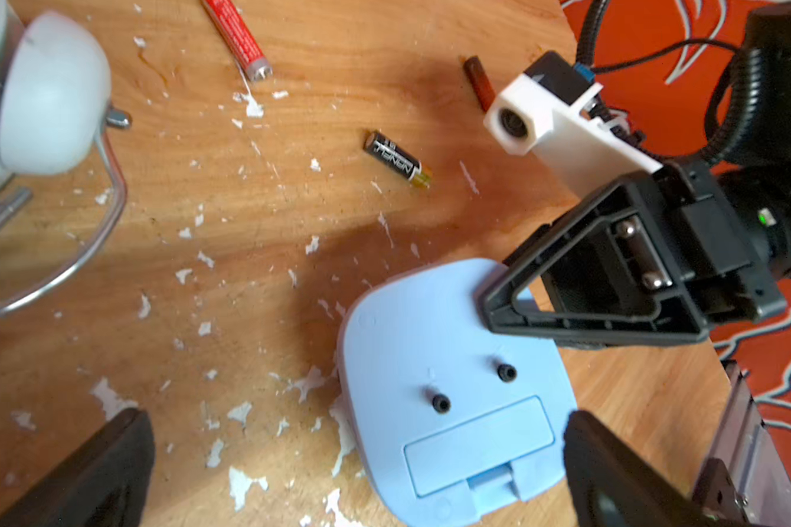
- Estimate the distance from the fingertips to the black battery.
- 175 mm
